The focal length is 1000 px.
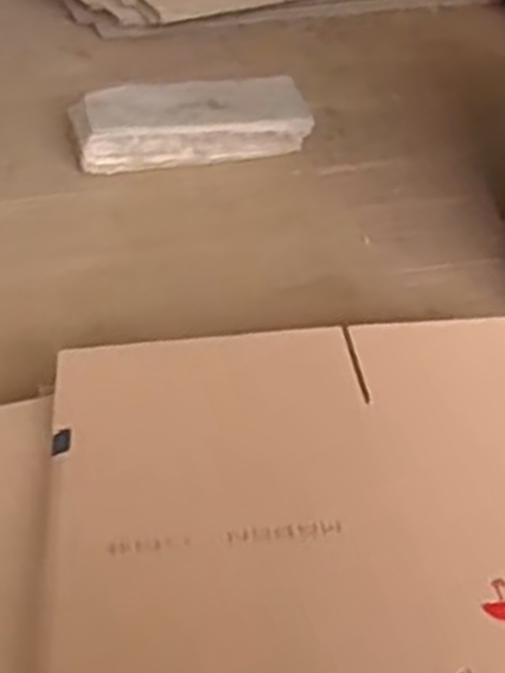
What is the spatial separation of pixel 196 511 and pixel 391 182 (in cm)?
77.3

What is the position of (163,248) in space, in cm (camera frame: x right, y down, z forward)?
(-11.9, -11.8, 133.4)

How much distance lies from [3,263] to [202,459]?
0.519m

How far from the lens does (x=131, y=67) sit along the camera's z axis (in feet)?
6.377

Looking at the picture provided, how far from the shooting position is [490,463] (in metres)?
0.923

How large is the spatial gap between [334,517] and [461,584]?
11.3 cm

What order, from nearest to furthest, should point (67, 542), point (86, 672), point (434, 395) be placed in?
point (86, 672) < point (67, 542) < point (434, 395)

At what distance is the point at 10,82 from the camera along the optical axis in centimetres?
179.9

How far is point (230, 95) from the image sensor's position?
5.251 feet

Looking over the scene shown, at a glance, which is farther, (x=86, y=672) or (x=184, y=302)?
(x=184, y=302)

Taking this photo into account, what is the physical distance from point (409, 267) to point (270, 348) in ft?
1.142

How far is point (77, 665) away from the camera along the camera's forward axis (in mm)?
763

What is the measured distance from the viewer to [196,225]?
4.527 ft

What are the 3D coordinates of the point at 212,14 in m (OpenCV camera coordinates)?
(-0.081, -0.663, 1.997)

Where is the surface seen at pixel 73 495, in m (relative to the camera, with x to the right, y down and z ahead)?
(-0.158, 0.138, 0.899)

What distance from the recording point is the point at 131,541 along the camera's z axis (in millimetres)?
854

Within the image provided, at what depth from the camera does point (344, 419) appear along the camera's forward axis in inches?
37.88

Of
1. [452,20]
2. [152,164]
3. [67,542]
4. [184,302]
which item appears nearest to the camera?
[67,542]

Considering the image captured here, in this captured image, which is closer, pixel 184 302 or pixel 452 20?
pixel 184 302

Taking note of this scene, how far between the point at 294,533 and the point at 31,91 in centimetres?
118.5

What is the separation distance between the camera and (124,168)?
1527mm

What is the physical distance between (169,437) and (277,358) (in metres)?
0.152

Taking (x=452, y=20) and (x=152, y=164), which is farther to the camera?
(x=452, y=20)
